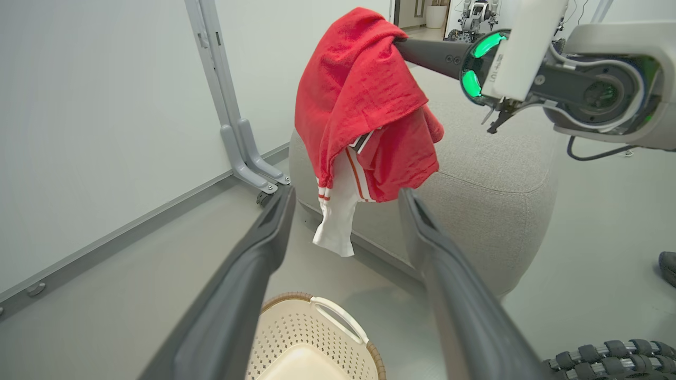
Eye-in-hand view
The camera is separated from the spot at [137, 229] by 76.6 centimeters.
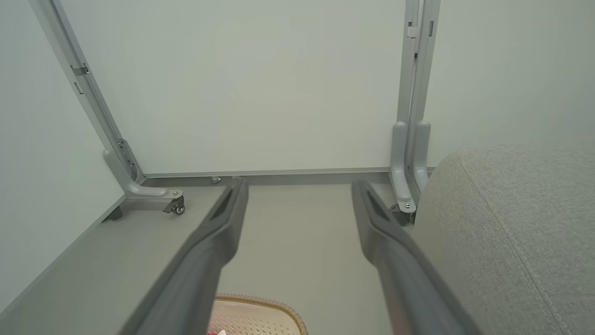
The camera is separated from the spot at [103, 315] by 61.3 centimeters.
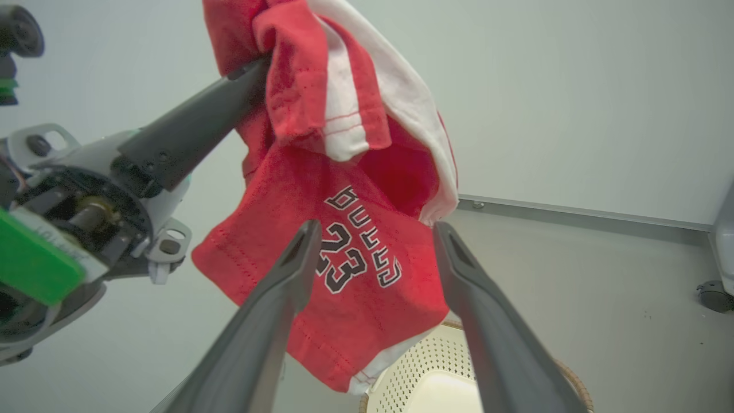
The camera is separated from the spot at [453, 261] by 8.7 centimeters.
